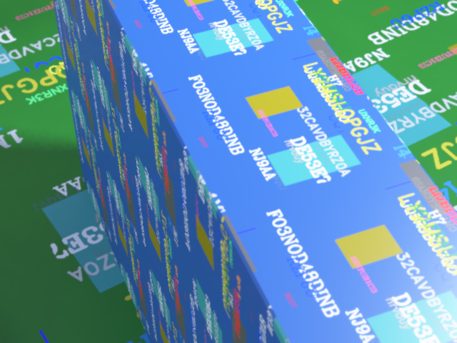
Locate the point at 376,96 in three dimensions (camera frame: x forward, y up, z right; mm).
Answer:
(623, 46, 91)

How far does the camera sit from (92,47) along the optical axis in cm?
41.4

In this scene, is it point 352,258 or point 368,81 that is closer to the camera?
point 352,258

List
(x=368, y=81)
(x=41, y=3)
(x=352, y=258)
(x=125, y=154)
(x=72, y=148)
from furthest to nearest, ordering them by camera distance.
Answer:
1. (x=41, y=3)
2. (x=368, y=81)
3. (x=72, y=148)
4. (x=125, y=154)
5. (x=352, y=258)

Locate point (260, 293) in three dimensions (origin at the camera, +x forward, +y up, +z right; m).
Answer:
(0.260, -0.031, 0.008)

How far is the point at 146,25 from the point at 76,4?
0.090 meters

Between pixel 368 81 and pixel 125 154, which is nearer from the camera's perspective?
pixel 125 154

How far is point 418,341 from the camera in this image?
0.247 meters

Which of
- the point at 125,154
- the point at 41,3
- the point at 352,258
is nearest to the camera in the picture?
the point at 352,258

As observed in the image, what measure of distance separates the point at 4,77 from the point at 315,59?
1.183ft

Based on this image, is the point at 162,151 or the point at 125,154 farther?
the point at 125,154

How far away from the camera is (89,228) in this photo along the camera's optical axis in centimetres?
54.9

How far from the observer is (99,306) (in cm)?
51.0

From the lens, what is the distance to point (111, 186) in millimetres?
473

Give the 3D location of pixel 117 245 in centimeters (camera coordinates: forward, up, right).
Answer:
(51.0, -3.7, -5.6)

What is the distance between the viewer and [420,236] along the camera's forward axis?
0.272 metres

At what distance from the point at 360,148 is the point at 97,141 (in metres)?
0.205

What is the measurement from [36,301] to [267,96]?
0.242 m

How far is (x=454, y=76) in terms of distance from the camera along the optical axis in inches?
25.03

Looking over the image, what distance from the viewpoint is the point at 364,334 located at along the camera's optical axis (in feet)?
0.818

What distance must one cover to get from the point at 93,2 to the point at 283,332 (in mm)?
178

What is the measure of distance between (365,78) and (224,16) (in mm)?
302

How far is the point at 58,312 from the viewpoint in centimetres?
50.8
